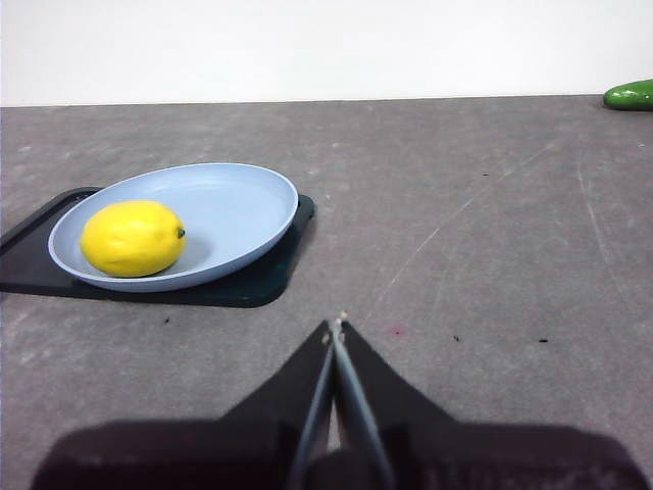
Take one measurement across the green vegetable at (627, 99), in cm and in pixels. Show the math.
True span ≈ 3.7 cm
Edge pixels: (627, 83), (627, 110)
Apparent span = 110 − 83 = 27 px
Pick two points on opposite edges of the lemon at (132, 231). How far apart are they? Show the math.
True span ≈ 5.6 cm
Edge pixels: (132, 200), (132, 277)
Apparent span = 277 − 200 = 77 px
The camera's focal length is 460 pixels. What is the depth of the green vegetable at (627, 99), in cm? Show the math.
Distance from the camera = focal length × true span / apparent span = 460 × 3.7 / 27 = 63.0 cm
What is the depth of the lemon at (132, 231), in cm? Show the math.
Distance from the camera = focal length × true span / apparent span = 460 × 5.6 / 77 = 33.5 cm
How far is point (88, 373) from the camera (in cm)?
28.8
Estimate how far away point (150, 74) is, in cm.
75.9
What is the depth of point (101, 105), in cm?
79.5
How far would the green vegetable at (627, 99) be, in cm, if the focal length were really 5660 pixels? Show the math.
Distance from the camera = focal length × true span / apparent span = 5660 × 3.7 / 27 = 775.6 cm
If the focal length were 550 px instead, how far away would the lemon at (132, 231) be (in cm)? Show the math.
Distance from the camera = focal length × true span / apparent span = 550 × 5.6 / 77 = 40.0 cm
